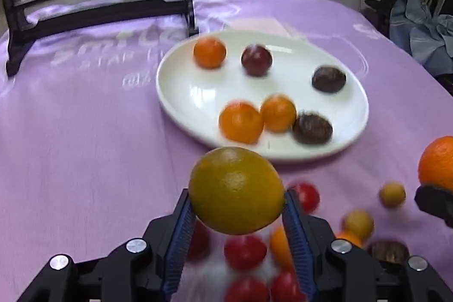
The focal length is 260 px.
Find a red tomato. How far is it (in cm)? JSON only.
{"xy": [245, 252], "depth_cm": 16.8}
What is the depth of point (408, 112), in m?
0.329
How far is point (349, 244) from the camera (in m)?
0.076
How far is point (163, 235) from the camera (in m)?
0.084
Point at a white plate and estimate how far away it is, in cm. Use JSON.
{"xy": [193, 94], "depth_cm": 30.9}
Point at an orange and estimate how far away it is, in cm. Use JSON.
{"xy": [450, 163], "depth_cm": 11.0}
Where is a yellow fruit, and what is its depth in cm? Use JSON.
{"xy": [235, 189], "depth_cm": 9.6}
